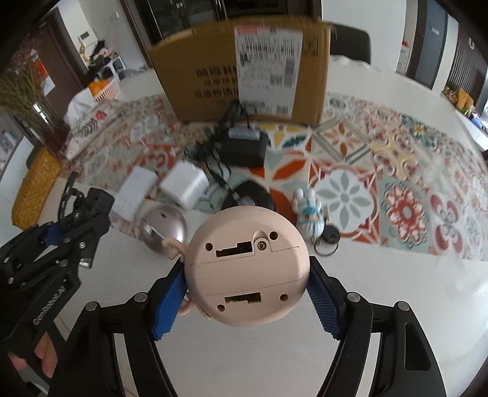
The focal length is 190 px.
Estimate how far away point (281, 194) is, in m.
0.206
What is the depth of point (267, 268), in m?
0.091
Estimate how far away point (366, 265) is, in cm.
15.7
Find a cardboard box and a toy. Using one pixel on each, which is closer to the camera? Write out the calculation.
Cardboard box: pixel (194, 63), depth: about 18.6 cm
Toy: pixel (310, 222), depth: about 16.0 cm
Depths: 16.0 < 18.6
Closer: toy
